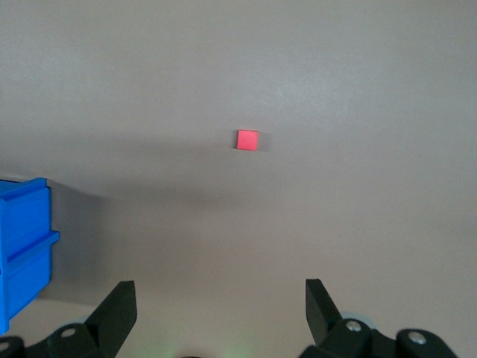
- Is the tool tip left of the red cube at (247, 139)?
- yep
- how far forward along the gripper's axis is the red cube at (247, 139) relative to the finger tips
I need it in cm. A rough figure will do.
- about 41 cm
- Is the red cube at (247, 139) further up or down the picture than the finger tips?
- up
